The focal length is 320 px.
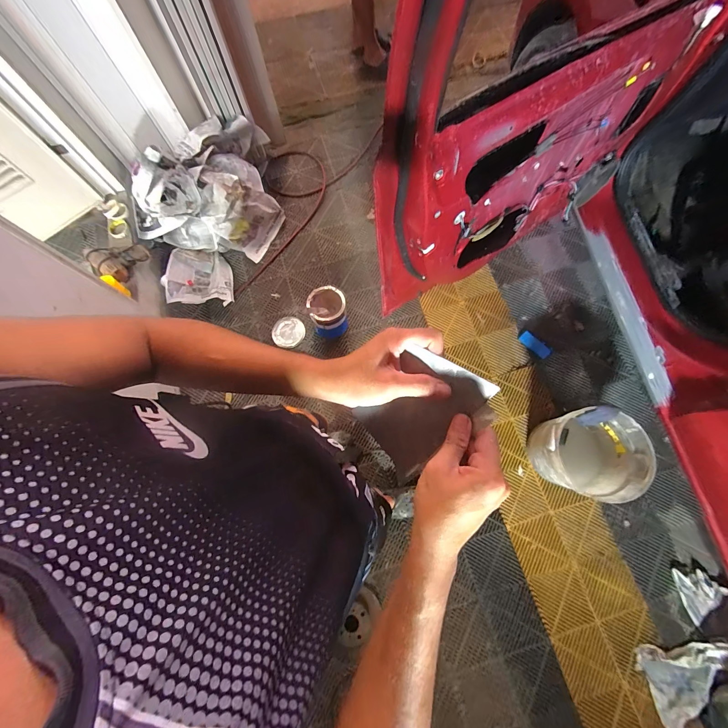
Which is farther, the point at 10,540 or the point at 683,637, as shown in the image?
the point at 683,637

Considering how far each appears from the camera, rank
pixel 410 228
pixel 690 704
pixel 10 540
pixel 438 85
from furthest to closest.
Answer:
pixel 690 704
pixel 410 228
pixel 438 85
pixel 10 540

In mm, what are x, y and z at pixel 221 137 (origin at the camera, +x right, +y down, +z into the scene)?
(-594, -942, 1332)

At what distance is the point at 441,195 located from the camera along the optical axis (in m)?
0.64

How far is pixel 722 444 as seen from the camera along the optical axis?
874 mm

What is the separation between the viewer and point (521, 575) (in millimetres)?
1192

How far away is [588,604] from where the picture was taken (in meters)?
1.16

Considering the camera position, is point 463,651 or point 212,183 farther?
point 212,183

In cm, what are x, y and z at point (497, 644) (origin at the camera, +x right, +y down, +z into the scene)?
(47.5, 99.6, 113.4)

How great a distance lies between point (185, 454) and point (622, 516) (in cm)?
156.2

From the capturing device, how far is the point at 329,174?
1639mm

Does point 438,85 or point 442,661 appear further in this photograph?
point 442,661

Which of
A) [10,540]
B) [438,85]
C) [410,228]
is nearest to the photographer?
[10,540]

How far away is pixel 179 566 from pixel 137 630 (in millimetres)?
39

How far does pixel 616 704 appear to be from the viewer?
1.07m

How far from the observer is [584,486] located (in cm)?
121.5

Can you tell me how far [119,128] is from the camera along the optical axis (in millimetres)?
1263

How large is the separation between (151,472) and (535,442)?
1.43 metres

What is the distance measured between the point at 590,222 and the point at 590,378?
64.4 centimetres

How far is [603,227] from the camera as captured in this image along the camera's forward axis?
125.9cm

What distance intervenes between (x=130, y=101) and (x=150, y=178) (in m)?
0.36

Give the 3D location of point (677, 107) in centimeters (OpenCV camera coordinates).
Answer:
(91.9, -75.2, 93.6)

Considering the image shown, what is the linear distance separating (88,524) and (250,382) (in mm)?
207
